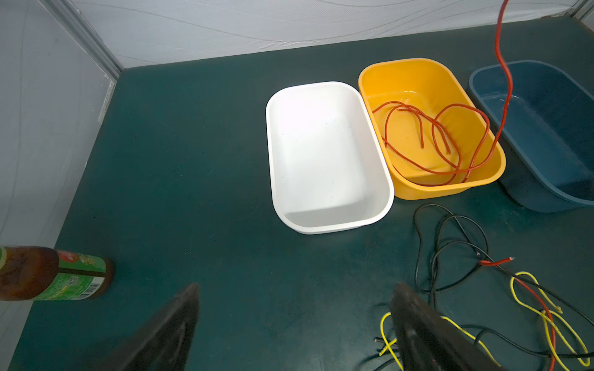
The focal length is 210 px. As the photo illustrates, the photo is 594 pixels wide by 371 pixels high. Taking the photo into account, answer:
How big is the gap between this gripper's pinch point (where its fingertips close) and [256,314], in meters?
0.23

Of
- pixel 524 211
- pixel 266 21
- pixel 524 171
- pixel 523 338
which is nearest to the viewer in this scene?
pixel 523 338

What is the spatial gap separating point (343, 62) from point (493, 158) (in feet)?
1.13

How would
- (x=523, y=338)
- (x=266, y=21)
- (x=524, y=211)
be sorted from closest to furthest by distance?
1. (x=523, y=338)
2. (x=524, y=211)
3. (x=266, y=21)

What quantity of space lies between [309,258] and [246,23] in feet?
1.65

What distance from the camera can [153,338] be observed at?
6.5 cm

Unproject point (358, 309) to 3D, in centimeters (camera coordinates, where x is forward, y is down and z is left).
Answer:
(27.5, 16.2, -8.6)

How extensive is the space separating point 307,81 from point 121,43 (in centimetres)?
45.4

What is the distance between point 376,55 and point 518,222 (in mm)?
409

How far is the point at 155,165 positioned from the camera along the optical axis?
1.299 ft

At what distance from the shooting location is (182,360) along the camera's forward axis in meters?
0.08

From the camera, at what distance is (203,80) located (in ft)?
1.62

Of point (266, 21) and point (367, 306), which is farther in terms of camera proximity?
point (266, 21)

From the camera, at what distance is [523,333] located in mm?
253

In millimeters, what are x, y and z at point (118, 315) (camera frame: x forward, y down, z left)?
(289, 179, 244)

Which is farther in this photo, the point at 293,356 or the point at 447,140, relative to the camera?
the point at 447,140

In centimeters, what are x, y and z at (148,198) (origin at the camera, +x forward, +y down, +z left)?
(36.6, 3.3, 25.5)

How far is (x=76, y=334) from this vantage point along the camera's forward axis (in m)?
0.28

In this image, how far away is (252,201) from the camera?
351mm

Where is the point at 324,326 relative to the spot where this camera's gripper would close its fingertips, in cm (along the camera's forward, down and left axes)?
(17.5, 12.9, -4.1)

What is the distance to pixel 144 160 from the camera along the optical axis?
1.323 feet

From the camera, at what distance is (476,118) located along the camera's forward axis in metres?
0.32

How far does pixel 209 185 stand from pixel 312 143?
0.20 metres

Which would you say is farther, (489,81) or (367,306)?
(489,81)

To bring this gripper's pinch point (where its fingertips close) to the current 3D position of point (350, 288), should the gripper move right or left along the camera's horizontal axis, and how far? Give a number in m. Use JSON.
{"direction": "right", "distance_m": 0.080}

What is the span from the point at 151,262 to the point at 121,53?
500 millimetres

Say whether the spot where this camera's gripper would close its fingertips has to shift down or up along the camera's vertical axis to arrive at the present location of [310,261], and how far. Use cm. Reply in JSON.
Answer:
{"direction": "down", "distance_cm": 6.2}
